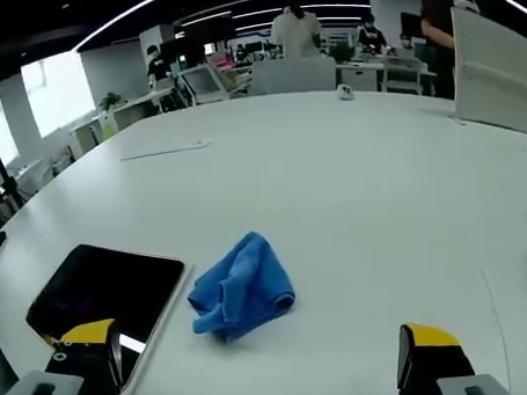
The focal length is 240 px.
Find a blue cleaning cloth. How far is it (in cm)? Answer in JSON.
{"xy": [242, 287], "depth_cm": 17.7}
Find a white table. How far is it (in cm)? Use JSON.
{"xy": [373, 225], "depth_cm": 24.5}
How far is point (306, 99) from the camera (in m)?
0.80
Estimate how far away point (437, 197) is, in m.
0.26
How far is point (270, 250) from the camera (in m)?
0.22
